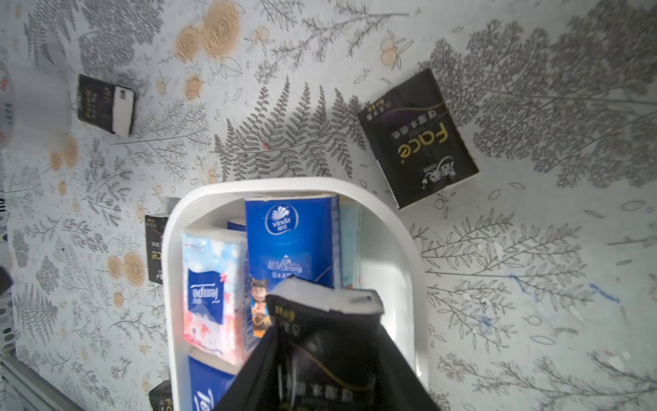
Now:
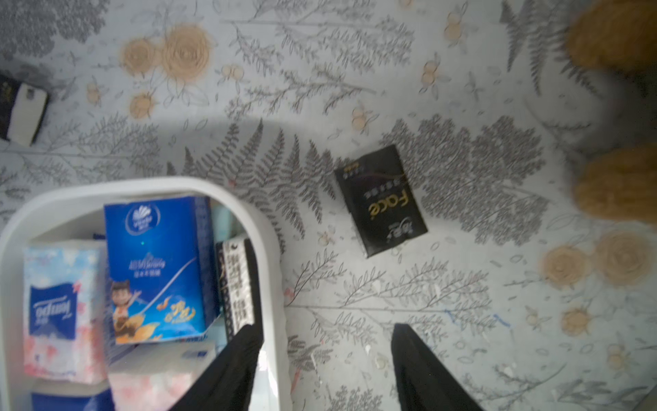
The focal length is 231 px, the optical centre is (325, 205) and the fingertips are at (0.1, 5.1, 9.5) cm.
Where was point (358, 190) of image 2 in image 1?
[384, 131]
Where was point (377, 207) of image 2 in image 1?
[408, 148]
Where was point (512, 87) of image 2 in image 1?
out of view
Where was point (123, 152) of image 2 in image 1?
[184, 132]
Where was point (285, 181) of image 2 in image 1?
[313, 137]
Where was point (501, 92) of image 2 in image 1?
out of view
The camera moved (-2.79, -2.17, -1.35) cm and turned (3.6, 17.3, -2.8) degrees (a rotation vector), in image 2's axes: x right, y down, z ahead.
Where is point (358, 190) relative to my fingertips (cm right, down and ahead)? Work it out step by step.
In image 1: (384, 131)
Lens distortion: small
Corrected for the turn = (384, 131) rotated by (-3.6, -17.3, 2.8) degrees = (316, 150)
Shift in x = 316 - 358 = -42 px
Pixels from centre = 316 - 325 = -9 px
Depth = (focal length * move right - pixels from centre * move ahead) / shift = (231 * (-2.79) - (-9) * (-1.35)) / (-42) = (-644.49 - 12.15) / (-42) = -656.64 / (-42) = 15.6 cm
Right of the camera = (x - centre x) * depth / focal length = (358 - 325) * 15.6 / 231 = 2.2 cm
Down from the camera = (y - centre y) * depth / focal length = (190 - 205) * 15.6 / 231 = -1.0 cm
Offset = (right, down, depth) - fingertips = (2.2, -1.0, 15.6) - (0.1, 5.1, 9.5) = (2.1, -6.1, 6.1) cm
Would closing now pinch that exact spot? no
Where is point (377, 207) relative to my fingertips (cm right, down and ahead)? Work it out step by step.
In image 1: (408, 148)
Lens distortion: small
Corrected for the turn = (408, 148) rotated by (-3.6, -17.3, 2.8) degrees = (337, 168)
Shift in x = 337 - 377 = -40 px
Pixels from centre = 337 - 325 = 12 px
Depth = (focal length * move right - pixels from centre * move ahead) / shift = (231 * (-2.79) - 12 * (-1.35)) / (-40) = (-644.49 - (-16.2)) / (-40) = -628.29 / (-40) = 15.7 cm
Right of the camera = (x - centre x) * depth / focal length = (377 - 325) * 15.7 / 231 = 3.5 cm
Down from the camera = (y - centre y) * depth / focal length = (207 - 205) * 15.7 / 231 = 0.1 cm
Offset = (right, down, depth) - fingertips = (3.5, 0.1, 15.7) - (0.1, 5.1, 9.5) = (3.4, -5.0, 6.2) cm
Would closing now pinch that exact spot? no
